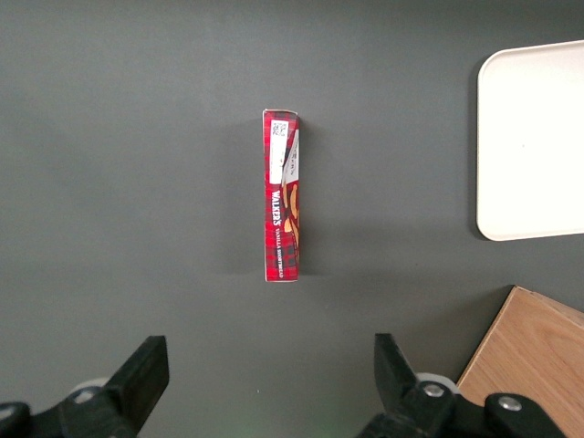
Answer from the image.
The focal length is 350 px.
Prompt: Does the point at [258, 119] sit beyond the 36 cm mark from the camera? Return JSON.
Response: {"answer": true}

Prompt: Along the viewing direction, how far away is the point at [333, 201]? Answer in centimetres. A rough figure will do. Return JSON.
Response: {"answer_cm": 53}

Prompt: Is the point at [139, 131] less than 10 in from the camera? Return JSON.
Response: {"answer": false}

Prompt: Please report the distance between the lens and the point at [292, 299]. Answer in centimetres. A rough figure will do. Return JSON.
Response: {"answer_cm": 57}

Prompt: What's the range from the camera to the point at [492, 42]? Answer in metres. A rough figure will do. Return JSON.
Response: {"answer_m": 0.47}

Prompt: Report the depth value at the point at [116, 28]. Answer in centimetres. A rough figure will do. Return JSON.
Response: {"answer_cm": 48}

